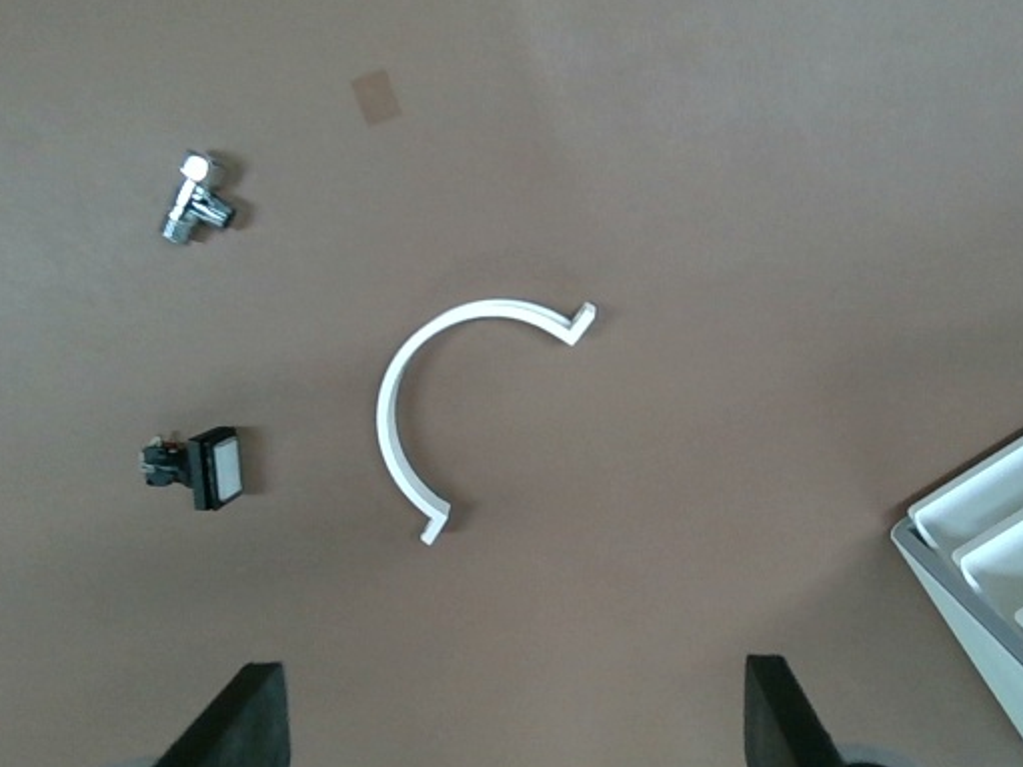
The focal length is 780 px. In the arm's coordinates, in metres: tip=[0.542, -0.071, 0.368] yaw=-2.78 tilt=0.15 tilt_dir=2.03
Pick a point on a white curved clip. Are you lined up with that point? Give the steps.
White curved clip: at (547, 321)
Where the gripper would land: (545, 342)
Gap right in the image ≈ 0.002 m
Gap up in the image ≈ 0.016 m
Image right, in the arm's axes = (cos(yaw), sin(yaw)) = (cos(-2.78), sin(-2.78)) = (-0.935, -0.354)
Image up, in the arm's axes = (-sin(yaw), cos(yaw)) = (0.354, -0.935)
Move = gap right · image right + gap up · image up = 0.002 · (-0.935, -0.354) + 0.016 · (0.354, -0.935) = (0.004, -0.016) m
Goal = tip + move = (0.542, -0.071) + (0.004, -0.016) = (0.546, -0.087) m
Distance to move = √(0.004² + (-0.016)²) = 0.016 m
Lined up (within 0.02 m)? 0.016 < 0.02, so yes
